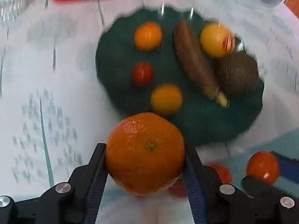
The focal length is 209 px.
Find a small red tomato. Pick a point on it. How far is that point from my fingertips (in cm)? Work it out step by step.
Where the fingertips would meet: at (141, 151), depth ≈ 13.1 cm
Small red tomato: at (143, 71), depth ≈ 24.7 cm
Forward = object depth − fingertip depth = 24.7 − 13.1 = 11.6 cm
Right of the fingertips ≈ 0.2 cm
Down from the fingertips ≈ -6.5 cm
Distance = √(forward² + right² + down²) = √(11.6² + 0.2² + (-6.5)²) = 13.3 cm
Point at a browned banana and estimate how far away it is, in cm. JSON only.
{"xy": [195, 61], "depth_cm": 24.9}
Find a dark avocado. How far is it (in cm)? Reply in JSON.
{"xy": [237, 74], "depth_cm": 23.5}
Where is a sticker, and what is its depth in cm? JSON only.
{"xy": [228, 42], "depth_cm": 27.7}
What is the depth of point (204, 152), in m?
0.233
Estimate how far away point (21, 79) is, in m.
0.246
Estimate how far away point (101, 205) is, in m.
0.187
